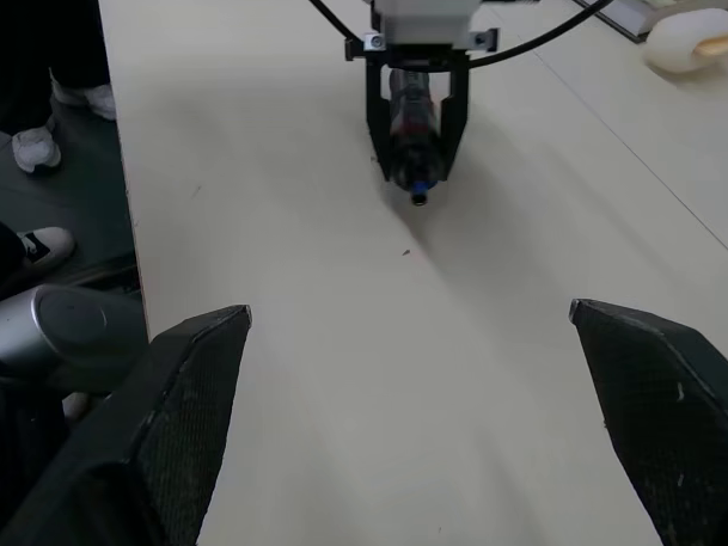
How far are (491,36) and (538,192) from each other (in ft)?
0.413

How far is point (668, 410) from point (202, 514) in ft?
0.241

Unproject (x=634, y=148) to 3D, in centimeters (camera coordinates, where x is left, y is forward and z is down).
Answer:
(-23.0, 39.5, -10.6)

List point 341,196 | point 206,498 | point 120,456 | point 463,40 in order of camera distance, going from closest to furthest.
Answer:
point 120,456
point 206,498
point 463,40
point 341,196

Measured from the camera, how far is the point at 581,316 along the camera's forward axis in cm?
9.7

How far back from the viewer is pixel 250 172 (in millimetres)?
348

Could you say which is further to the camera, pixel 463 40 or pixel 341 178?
pixel 341 178

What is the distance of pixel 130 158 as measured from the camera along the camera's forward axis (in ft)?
1.150

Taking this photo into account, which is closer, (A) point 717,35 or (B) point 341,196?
(B) point 341,196

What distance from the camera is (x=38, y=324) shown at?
1.257 feet

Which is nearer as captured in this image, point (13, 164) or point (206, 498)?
point (206, 498)

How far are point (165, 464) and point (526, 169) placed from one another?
1.184ft

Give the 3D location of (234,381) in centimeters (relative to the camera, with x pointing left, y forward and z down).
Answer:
(2.5, 9.1, 2.1)

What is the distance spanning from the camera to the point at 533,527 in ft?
0.695

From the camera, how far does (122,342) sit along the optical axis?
0.437 metres

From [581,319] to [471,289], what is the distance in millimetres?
203

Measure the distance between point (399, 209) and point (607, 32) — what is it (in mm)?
374

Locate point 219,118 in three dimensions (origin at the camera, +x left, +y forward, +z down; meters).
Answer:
(0.117, 0.380, -0.125)

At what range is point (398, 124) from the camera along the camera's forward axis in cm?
28.9

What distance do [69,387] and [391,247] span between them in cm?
31.0

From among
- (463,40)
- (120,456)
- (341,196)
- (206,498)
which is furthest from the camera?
(341,196)

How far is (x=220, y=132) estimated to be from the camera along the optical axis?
14.65 inches

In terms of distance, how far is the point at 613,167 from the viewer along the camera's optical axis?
1.242 feet
